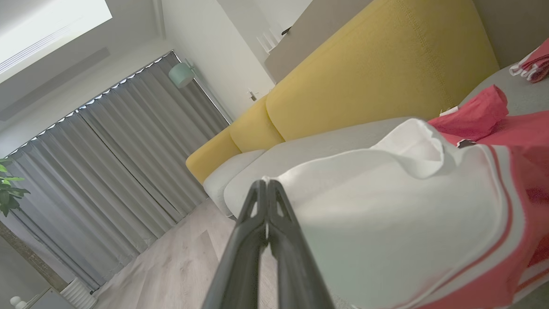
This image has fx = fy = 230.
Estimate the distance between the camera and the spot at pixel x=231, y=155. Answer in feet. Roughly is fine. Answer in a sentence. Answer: The spot at pixel x=231, y=155 is at a depth of 9 ft.
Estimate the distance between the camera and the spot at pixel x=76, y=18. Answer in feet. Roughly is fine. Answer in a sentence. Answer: The spot at pixel x=76, y=18 is at a depth of 7 ft.
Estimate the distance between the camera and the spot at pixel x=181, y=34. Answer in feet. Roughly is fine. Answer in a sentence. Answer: The spot at pixel x=181, y=34 is at a depth of 9 ft.
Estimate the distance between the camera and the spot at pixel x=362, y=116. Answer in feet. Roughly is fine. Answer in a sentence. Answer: The spot at pixel x=362, y=116 is at a depth of 3 ft.
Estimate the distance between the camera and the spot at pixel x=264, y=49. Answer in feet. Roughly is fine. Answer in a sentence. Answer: The spot at pixel x=264, y=49 is at a depth of 6 ft.
